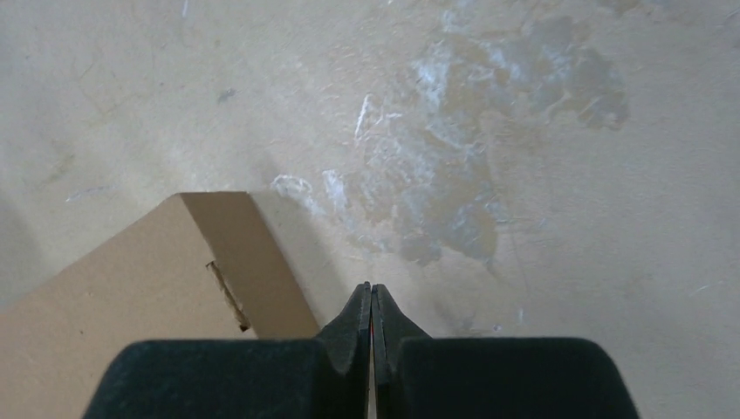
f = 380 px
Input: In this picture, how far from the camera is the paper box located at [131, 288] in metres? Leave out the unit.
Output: 0.153
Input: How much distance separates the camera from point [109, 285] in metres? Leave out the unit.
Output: 0.155
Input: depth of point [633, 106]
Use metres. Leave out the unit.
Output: 0.170
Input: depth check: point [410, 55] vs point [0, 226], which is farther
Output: point [0, 226]
